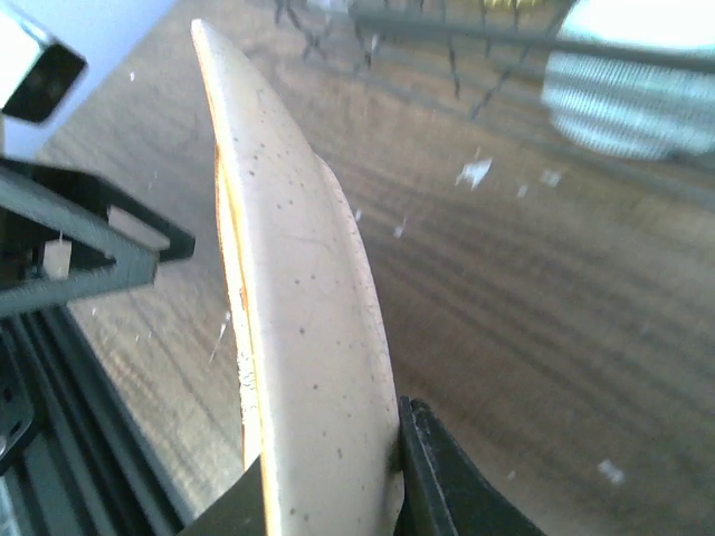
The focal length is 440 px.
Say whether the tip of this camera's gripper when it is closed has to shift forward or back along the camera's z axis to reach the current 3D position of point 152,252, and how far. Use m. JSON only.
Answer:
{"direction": "forward", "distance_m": 0.093}

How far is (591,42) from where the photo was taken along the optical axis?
0.197 metres

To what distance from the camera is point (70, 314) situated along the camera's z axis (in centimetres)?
36.3

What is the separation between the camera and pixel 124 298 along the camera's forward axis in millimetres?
344

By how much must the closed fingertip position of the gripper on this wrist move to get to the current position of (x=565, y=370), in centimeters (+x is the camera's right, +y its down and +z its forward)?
(9.5, 1.3, 10.4)

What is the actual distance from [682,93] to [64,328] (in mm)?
434

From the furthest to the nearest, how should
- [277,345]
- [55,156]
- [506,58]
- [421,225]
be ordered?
[55,156], [506,58], [421,225], [277,345]

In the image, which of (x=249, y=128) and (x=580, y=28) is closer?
(x=249, y=128)

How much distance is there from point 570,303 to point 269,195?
0.602 ft

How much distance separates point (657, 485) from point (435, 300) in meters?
0.122

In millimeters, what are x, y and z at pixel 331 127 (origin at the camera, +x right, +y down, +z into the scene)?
(-18, -107, 332)

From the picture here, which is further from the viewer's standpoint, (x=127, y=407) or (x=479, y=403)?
(x=127, y=407)

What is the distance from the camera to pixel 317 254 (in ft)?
0.260

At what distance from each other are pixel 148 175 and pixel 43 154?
215 mm

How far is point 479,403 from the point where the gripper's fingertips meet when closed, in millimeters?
130

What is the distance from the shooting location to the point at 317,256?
0.079 meters

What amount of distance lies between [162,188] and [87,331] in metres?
0.135

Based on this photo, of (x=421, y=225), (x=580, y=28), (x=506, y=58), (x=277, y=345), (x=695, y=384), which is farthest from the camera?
(x=506, y=58)

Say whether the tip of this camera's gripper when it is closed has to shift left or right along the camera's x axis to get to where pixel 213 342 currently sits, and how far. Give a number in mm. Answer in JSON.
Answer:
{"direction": "left", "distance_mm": 95}

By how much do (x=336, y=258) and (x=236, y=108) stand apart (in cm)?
3.3

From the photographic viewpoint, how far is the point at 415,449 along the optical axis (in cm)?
7.1

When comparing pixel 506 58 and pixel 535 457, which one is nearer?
pixel 535 457

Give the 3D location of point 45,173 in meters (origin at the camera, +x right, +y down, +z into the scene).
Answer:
(-0.165, -0.050, 0.229)

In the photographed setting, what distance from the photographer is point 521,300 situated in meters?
0.220

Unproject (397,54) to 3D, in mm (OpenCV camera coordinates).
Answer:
(33, -166, 337)

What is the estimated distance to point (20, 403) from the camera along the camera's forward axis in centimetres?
32.3

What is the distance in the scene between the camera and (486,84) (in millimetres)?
289
